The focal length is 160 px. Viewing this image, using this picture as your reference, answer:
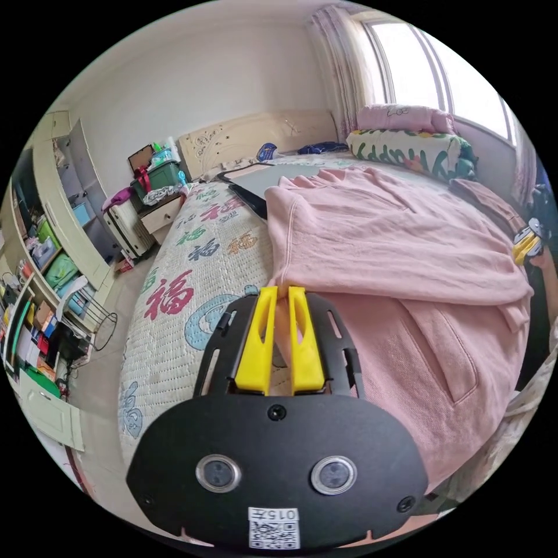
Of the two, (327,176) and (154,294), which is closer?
(154,294)

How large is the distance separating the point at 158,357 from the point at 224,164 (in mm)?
2033

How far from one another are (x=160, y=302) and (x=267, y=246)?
0.252 meters

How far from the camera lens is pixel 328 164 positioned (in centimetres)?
92.2

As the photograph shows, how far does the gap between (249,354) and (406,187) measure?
661 mm

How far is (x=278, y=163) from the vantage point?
1280 millimetres

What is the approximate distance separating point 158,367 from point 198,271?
20.9 cm

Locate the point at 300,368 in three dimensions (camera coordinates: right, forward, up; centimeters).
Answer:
(0.9, 6.7, -3.7)

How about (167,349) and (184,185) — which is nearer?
(167,349)

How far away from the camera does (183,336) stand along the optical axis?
0.212 meters

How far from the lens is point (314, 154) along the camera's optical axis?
147.4 centimetres

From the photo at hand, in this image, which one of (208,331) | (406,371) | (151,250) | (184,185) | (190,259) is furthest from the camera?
(151,250)

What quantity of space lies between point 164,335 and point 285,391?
210 millimetres

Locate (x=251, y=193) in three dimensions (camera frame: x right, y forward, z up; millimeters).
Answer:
(-124, 617, 384)

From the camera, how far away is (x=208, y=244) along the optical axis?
404mm

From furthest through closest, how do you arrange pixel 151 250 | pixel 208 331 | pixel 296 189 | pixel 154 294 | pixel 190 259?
pixel 151 250, pixel 296 189, pixel 190 259, pixel 154 294, pixel 208 331

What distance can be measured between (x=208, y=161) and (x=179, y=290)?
6.964ft

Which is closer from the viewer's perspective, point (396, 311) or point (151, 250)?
point (396, 311)

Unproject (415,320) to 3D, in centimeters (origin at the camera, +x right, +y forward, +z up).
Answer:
(15.6, 14.8, -4.2)

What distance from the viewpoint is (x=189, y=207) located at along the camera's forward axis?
822 millimetres

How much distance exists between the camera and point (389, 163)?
879mm

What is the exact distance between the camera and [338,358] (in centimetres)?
6.9

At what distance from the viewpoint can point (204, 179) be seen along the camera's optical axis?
4.631 ft
